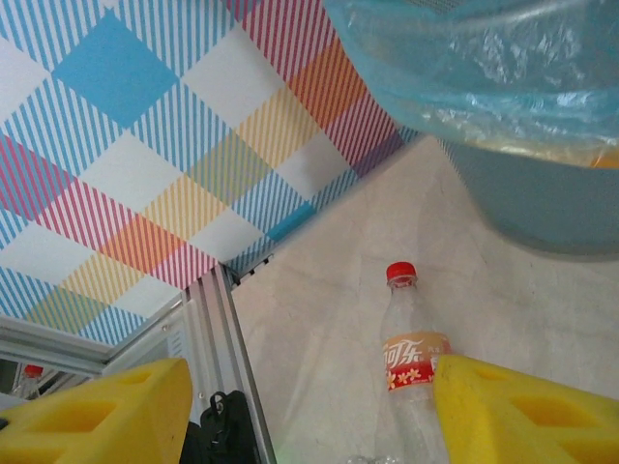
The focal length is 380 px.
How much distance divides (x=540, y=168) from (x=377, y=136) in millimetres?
334

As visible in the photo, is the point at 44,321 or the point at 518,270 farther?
the point at 44,321

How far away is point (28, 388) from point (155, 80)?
26.31 inches

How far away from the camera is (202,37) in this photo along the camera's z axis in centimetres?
39.7

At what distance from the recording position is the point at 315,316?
18.62 inches

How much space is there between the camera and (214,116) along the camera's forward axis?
0.458m

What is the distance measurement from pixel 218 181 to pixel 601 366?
1.491 ft

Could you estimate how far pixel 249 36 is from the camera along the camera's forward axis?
1.349ft

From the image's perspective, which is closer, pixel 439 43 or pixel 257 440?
pixel 439 43

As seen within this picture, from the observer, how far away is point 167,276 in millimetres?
610

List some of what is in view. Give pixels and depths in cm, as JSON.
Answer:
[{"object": "red-capped bottle", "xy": [411, 359], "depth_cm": 32.3}]

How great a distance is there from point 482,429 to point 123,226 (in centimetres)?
53.3

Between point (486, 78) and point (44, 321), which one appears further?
point (44, 321)

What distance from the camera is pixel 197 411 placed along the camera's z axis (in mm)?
505

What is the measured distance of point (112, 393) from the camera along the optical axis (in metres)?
0.071

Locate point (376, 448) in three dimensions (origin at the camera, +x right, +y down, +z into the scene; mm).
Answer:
(69, 206, 362)

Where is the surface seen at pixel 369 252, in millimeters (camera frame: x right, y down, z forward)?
(81, 24, 473)

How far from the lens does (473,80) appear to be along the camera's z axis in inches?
6.19
